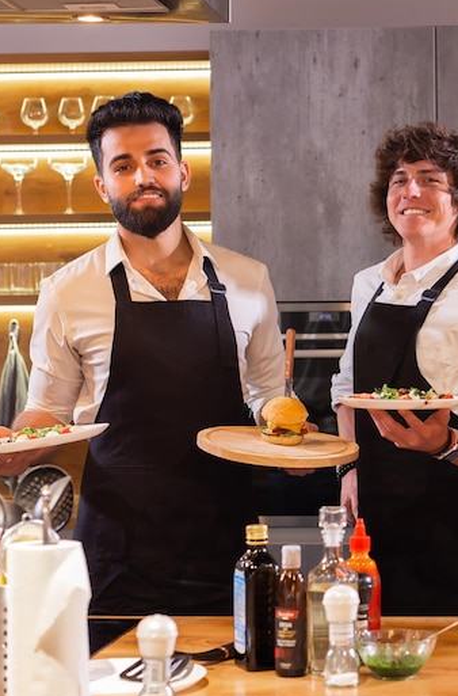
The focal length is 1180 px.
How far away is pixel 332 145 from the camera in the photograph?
13.7 feet

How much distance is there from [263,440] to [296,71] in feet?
6.35

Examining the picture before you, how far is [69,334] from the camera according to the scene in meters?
2.83

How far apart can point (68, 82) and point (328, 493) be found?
6.36ft

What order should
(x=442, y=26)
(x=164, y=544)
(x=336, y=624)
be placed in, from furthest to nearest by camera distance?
(x=442, y=26) > (x=164, y=544) > (x=336, y=624)

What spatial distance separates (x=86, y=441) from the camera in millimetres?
4660

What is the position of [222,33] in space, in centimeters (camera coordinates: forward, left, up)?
(415, 2, 111)

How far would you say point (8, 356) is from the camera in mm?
4438

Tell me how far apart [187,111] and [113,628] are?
8.94 ft

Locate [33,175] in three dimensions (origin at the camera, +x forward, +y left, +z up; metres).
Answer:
(4.80, 0.80, 0.70)

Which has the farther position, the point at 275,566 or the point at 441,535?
the point at 441,535

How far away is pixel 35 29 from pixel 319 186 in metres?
1.37

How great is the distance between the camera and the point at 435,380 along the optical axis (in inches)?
111

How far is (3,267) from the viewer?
453cm

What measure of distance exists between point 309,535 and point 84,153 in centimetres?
175

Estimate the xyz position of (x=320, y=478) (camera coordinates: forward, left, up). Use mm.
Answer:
(4174, -322, -458)

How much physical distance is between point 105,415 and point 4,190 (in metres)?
2.30

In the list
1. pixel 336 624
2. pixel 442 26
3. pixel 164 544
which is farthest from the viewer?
pixel 442 26

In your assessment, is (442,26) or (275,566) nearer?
(275,566)

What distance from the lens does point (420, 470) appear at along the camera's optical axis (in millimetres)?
2829

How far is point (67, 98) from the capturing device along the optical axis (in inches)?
181

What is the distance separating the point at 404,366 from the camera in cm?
289

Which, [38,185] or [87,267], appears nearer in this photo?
[87,267]
